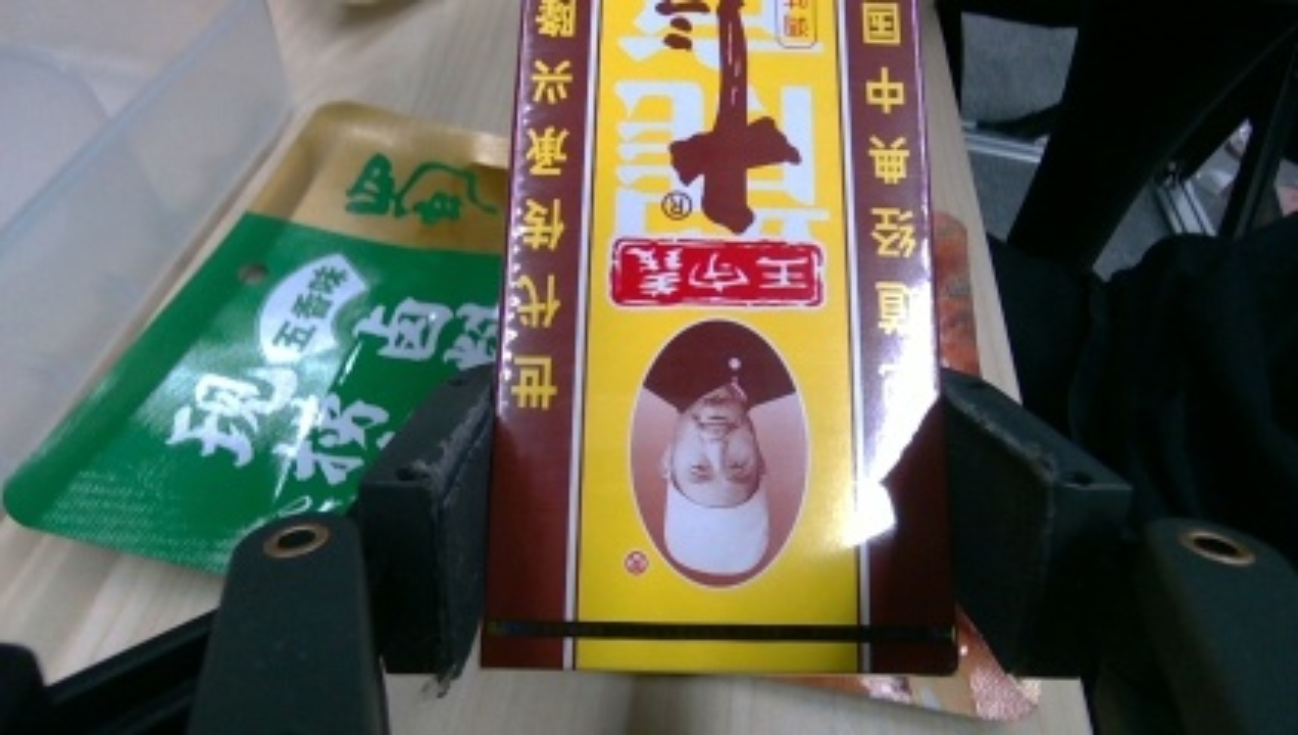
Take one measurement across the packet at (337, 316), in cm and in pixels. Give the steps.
Real span ≈ 16.0 cm
Opposite edges: (140, 554), (485, 139)
Span in the image = √((485 − 140)² + (554 − 139)²) = 540 px
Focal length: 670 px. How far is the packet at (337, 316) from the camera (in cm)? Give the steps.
Distance from the camera = focal length × real span ÷ span in the image = 670 × 16.0 ÷ 540 = 19.9 cm
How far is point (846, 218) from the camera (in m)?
0.09
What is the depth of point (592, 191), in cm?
8.8
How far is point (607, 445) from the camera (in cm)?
8.1
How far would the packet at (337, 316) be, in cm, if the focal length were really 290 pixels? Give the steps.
Distance from the camera = focal length × real span ÷ span in the image = 290 × 16.0 ÷ 540 = 8.6 cm
